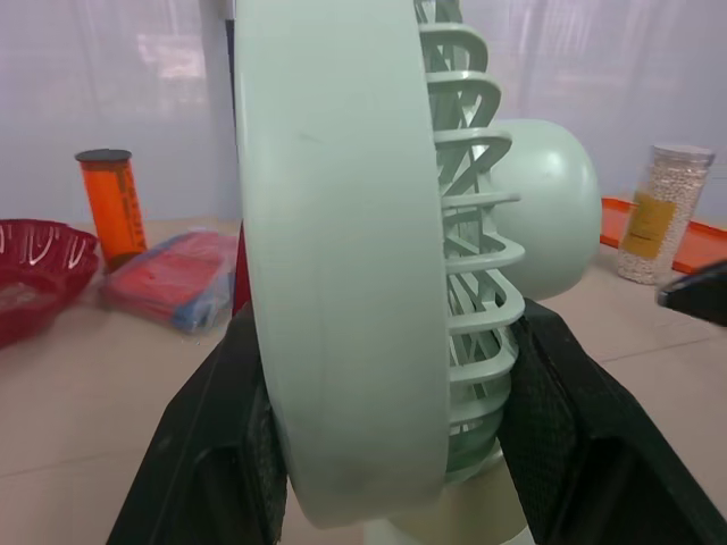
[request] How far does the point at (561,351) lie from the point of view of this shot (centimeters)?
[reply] 6.7
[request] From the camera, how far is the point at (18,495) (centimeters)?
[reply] 23.3
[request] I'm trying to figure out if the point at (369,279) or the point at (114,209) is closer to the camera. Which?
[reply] point at (369,279)
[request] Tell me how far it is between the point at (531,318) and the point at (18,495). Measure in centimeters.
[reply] 28.9
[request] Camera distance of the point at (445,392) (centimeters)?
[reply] 6.0
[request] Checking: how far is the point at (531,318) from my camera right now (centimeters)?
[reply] 7.3
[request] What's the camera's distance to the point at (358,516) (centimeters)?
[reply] 7.2
